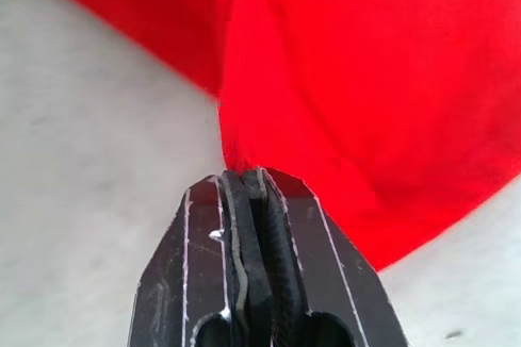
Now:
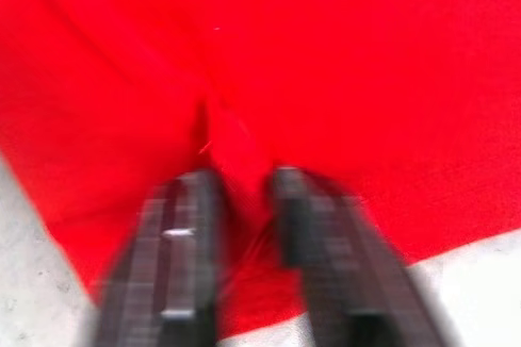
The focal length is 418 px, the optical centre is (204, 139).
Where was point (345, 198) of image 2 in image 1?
on the gripper
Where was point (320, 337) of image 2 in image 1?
on the gripper
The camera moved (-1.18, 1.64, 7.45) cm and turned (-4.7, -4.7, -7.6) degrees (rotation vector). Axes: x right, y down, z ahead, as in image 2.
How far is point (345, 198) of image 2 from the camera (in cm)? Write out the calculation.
Same point in image 1: it moves with the camera, so can't triangulate
Estimated depth ~ 7.8 cm
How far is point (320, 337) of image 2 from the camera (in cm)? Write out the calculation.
Same point in image 1: it moves with the camera, so can't triangulate
Estimated depth ~ 6.8 cm
